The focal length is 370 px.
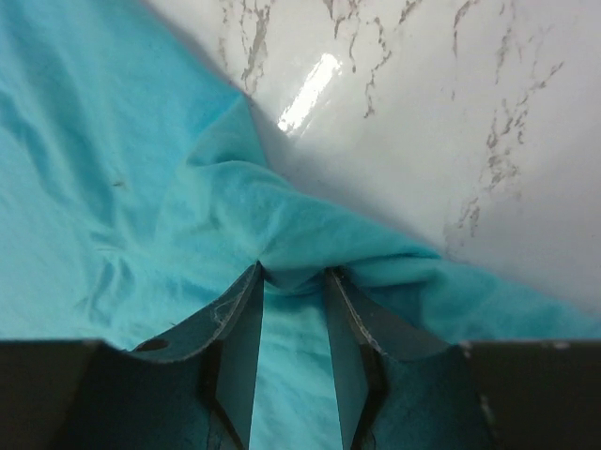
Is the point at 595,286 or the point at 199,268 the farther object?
the point at 199,268

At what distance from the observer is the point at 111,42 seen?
160 mm

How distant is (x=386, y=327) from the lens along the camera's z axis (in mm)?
86

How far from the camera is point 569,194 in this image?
0.110 meters

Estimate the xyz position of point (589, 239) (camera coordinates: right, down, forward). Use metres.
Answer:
(0.089, 0.004, 0.111)

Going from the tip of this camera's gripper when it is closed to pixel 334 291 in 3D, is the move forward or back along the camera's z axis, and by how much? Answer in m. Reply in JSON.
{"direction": "back", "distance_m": 0.028}

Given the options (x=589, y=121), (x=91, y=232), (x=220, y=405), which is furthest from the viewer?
(x=91, y=232)

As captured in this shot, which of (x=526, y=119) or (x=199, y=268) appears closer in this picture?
(x=526, y=119)

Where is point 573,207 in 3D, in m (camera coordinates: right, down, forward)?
(0.084, -0.006, 0.111)

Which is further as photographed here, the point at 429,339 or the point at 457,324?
the point at 457,324

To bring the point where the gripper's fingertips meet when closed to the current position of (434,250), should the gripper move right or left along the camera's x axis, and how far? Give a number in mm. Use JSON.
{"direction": "right", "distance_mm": 51}

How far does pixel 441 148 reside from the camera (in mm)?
122

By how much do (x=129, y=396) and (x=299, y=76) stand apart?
0.124 m

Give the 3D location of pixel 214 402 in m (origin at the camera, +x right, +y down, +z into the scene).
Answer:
(-0.015, 0.032, 0.065)

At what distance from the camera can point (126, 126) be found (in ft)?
0.557

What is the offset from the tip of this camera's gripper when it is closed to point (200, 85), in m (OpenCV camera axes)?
(-0.039, -0.078, 0.001)

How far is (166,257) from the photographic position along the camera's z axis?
0.575 feet

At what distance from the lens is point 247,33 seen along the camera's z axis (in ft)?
0.464

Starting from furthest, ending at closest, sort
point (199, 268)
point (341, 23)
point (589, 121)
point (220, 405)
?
point (199, 268) > point (341, 23) > point (589, 121) > point (220, 405)

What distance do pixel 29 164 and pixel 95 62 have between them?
8.1cm

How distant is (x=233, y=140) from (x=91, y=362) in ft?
0.401

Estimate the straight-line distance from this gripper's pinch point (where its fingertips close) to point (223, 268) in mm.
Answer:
34

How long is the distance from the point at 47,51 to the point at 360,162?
165mm

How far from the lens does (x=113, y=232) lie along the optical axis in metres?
0.193

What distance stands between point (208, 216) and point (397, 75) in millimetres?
90

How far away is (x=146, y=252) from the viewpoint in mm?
184

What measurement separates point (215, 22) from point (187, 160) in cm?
5.6
